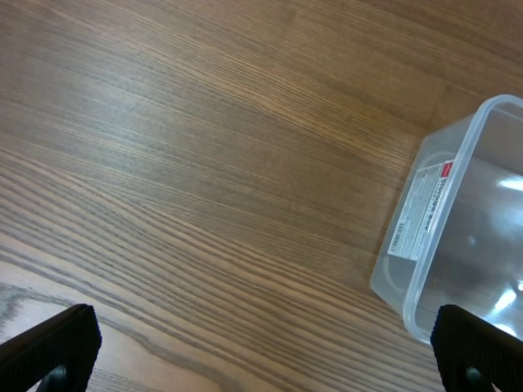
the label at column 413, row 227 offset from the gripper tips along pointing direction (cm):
15.9
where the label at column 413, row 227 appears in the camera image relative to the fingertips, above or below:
above
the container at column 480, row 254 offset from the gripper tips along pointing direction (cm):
21.7
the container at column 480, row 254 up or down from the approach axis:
down
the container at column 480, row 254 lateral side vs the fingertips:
right
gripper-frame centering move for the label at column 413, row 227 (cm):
right: 10.9, down: 6.6
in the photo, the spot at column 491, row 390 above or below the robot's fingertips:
below
